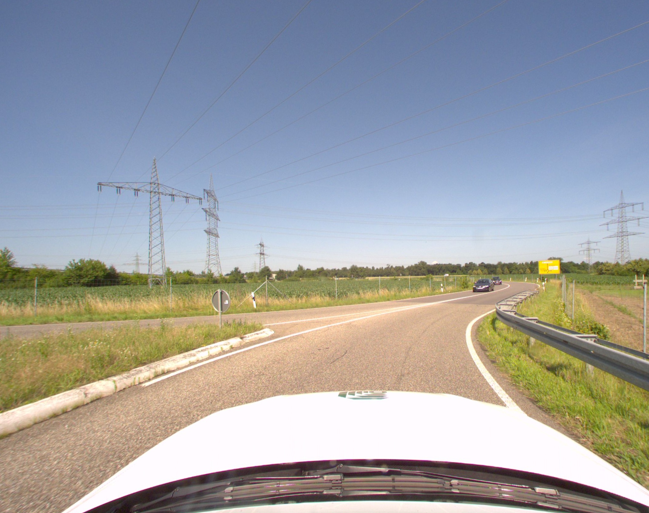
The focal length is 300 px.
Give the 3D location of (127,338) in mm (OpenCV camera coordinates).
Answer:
(-3914, 1669, 6435)

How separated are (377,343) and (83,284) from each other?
339 feet

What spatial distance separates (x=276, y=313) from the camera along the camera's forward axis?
14.9m

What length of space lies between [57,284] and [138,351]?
9874 cm

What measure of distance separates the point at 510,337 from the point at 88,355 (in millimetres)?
8552

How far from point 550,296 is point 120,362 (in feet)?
85.4

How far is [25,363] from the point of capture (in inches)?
203

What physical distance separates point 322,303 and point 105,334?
13.3 meters

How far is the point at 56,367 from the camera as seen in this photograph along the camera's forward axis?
4546 millimetres

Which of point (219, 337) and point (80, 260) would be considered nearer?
point (219, 337)

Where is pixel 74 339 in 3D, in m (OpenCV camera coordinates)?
(-4.66, 1.58, 6.15)

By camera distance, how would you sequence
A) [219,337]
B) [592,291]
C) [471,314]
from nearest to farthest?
[219,337] → [471,314] → [592,291]

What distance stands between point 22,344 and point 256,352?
14.0 ft

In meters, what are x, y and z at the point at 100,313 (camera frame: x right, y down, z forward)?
(-10.37, 2.69, 15.22)

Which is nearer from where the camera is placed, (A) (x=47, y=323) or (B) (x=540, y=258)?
(A) (x=47, y=323)

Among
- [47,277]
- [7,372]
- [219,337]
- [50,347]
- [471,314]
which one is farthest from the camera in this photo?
[47,277]

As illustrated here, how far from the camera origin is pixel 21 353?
5.61 meters

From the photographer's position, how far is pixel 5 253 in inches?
3156

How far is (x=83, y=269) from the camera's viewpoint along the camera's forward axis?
8646 cm

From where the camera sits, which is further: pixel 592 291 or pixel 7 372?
pixel 592 291

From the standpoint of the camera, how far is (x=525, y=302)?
1351cm

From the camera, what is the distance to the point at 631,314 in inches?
645

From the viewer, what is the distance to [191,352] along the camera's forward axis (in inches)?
237
